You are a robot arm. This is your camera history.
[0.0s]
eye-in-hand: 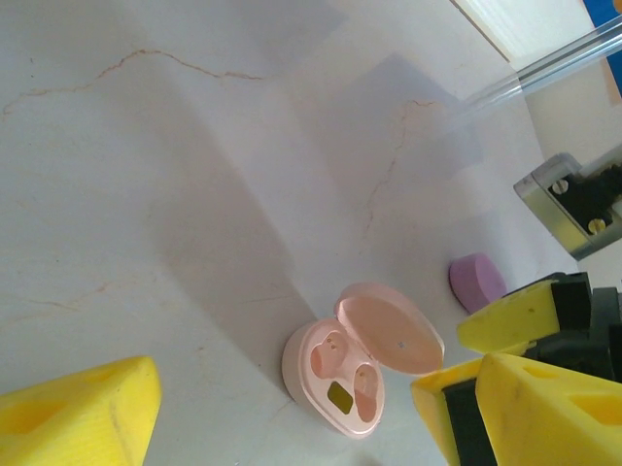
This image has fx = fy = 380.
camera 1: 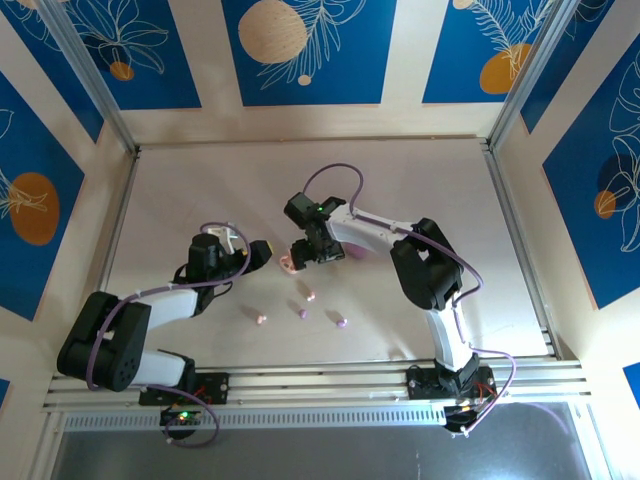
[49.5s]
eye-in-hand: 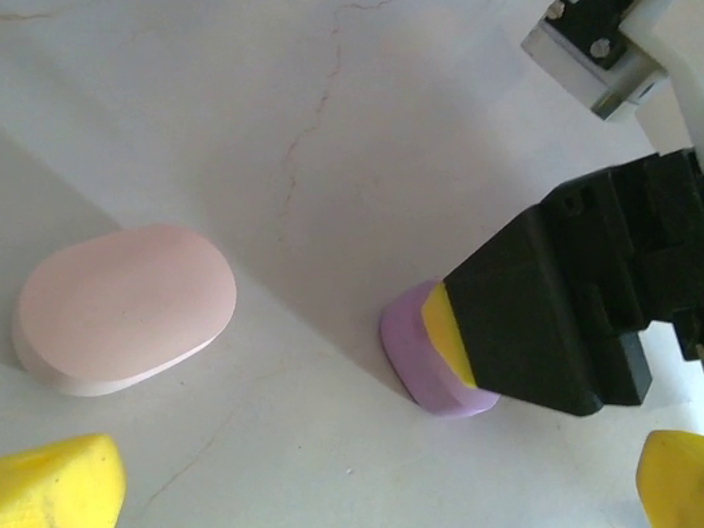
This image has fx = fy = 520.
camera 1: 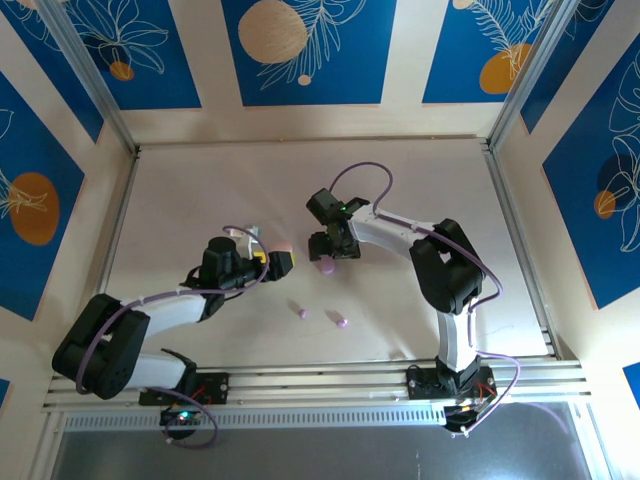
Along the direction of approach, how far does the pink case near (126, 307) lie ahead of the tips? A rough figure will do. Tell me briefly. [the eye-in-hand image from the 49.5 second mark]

The pink case near (126, 307): 49 millimeters.

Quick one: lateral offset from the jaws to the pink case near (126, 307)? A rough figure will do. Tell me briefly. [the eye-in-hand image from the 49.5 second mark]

Best guess: 67 millimeters left.

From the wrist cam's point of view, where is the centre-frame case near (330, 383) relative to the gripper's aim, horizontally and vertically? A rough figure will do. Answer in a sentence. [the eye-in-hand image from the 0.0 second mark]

Adjust 6 millimeters right and 59 millimeters down.

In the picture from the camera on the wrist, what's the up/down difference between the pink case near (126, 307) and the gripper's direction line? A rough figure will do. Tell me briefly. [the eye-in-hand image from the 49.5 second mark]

Just 3 millimeters up.

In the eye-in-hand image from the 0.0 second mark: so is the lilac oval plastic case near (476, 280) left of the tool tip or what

No.

